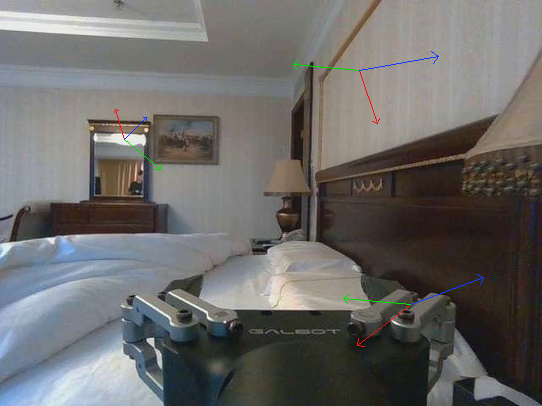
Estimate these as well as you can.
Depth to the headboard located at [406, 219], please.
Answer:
4.0 feet.
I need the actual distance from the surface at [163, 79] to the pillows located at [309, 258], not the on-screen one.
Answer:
11.0 feet.
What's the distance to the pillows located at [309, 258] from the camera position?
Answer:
5.6 feet.
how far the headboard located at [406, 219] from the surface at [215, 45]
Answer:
9.3 feet.
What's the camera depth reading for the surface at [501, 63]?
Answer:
2.7 feet.
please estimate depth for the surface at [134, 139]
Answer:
13.3 feet.
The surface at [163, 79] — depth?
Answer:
13.4 feet.
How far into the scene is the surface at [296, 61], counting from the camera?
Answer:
11.9 feet.
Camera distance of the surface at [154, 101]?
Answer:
13.4 feet.
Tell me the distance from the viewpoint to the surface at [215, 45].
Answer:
10.7 feet.
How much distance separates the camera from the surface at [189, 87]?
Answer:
13.5 feet.
